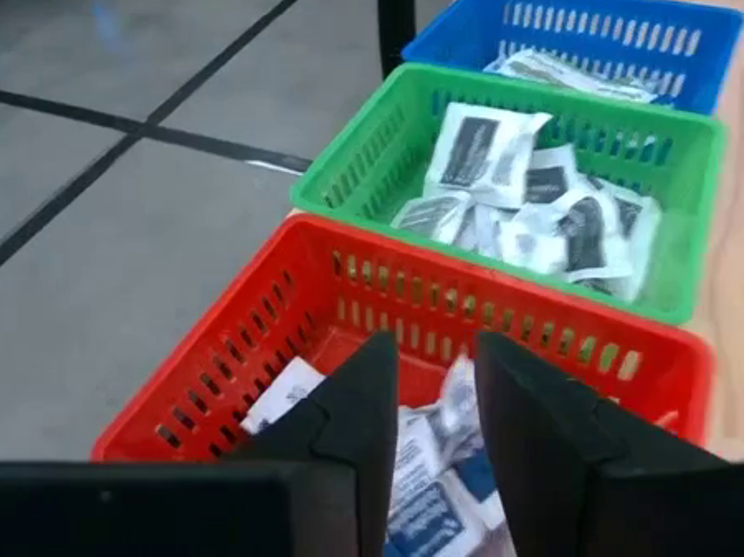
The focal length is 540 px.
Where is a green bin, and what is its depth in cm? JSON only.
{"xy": [648, 146], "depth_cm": 24.0}
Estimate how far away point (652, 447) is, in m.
0.061
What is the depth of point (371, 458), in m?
0.064
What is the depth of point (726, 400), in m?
0.204
